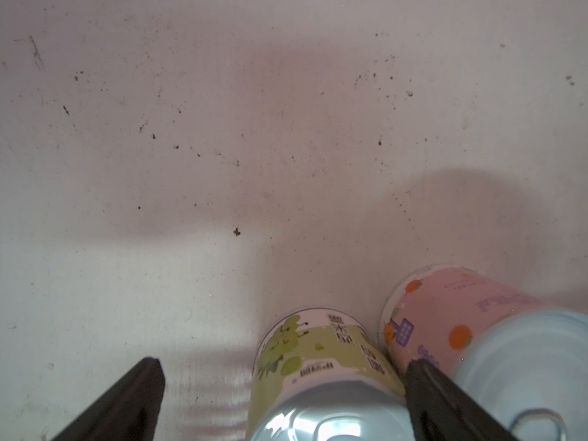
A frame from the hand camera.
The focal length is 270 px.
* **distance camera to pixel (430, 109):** 15.1 centimeters
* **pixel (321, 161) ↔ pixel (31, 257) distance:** 16.4 centimeters
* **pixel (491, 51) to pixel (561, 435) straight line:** 16.6 centimeters
